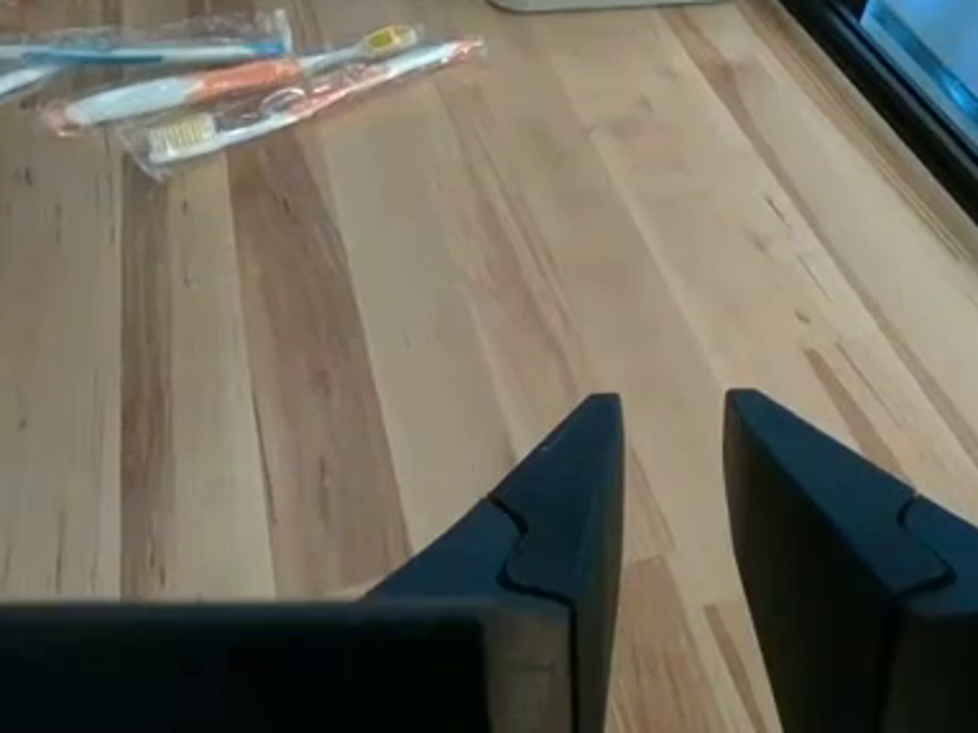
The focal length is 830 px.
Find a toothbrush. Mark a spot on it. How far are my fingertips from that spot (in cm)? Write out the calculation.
Where the fingertips would meet: pixel (686, 418), depth ≈ 10.9 cm
Toothbrush: pixel (177, 90), depth ≈ 40.4 cm
Forward = object depth - fingertip depth = 40.4 - 10.9 = 29.5 cm
Right of the fingertips ≈ -22.2 cm
Down from the fingertips ≈ -11.0 cm
Straight-line distance = √(forward² + right² + down²) = √(29.5² + (-22.2)² + (-11.0)²) = 38.5 cm
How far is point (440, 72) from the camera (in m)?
0.456
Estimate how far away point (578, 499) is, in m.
0.073
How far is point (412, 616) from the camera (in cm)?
3.4
